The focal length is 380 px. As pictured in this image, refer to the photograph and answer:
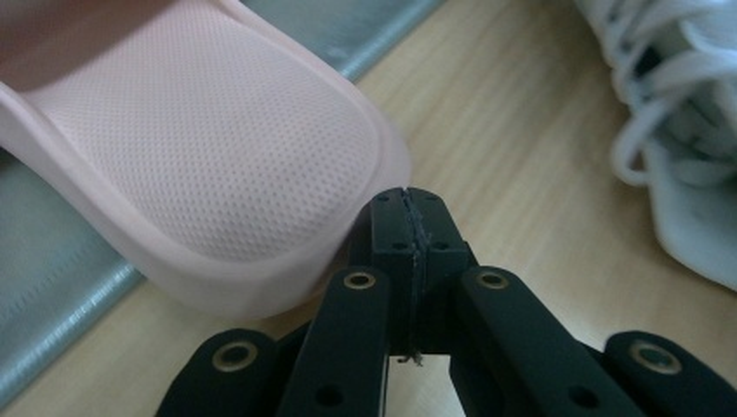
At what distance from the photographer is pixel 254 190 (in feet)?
0.316

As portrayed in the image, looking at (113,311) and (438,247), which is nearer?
(438,247)

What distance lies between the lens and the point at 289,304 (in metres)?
0.102

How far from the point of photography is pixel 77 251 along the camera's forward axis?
13.4cm

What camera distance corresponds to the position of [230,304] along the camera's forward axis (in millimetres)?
98

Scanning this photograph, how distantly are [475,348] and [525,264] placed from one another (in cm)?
7.9

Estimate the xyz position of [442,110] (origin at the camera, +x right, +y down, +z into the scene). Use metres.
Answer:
(0.033, -0.044, 0.167)

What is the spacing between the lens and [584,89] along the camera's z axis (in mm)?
174

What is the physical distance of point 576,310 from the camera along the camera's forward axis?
13.0cm

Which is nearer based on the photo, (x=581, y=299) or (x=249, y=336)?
(x=249, y=336)

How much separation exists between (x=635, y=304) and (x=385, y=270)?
107 mm

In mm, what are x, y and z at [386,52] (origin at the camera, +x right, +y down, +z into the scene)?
(9, -75, 181)

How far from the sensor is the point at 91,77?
13.0 cm

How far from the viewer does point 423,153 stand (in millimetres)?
157

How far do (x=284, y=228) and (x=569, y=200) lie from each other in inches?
4.50

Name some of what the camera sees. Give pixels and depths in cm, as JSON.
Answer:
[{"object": "pink slipper", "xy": [218, 148], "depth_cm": 10.2}]

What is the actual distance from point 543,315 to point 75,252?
0.151 m
